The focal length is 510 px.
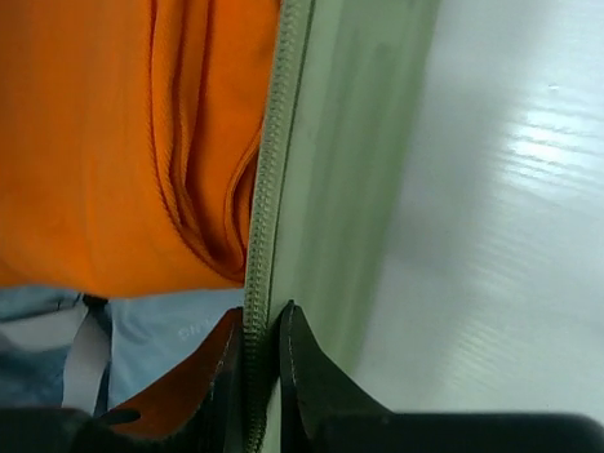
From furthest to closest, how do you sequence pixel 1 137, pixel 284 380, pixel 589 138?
pixel 1 137, pixel 589 138, pixel 284 380

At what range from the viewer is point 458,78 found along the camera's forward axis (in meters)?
0.212

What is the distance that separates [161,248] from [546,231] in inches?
6.21

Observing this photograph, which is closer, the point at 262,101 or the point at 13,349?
the point at 262,101

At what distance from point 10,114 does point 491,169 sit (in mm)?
252

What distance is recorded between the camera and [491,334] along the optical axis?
0.692ft

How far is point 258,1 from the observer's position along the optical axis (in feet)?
0.670

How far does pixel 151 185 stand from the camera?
0.211 m

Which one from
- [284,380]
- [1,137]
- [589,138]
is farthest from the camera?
[1,137]

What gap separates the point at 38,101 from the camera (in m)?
0.265

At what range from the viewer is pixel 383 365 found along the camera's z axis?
238 mm

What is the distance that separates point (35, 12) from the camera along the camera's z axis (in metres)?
0.256

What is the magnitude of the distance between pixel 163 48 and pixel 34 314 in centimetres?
23.1

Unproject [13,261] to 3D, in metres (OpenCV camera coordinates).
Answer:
(-0.168, 0.020, 0.289)

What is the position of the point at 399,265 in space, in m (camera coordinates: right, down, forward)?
(0.044, 0.018, 0.231)

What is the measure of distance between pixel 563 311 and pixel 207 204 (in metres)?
0.151

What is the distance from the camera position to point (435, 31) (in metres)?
0.217

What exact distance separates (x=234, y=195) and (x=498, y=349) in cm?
12.9

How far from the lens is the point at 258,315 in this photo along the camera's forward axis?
12.8 cm

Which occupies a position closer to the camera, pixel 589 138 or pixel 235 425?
pixel 235 425

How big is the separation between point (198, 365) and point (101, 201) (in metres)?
0.160

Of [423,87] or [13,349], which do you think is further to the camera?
[13,349]

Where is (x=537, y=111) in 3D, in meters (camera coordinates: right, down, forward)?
(0.089, -0.043, 0.197)
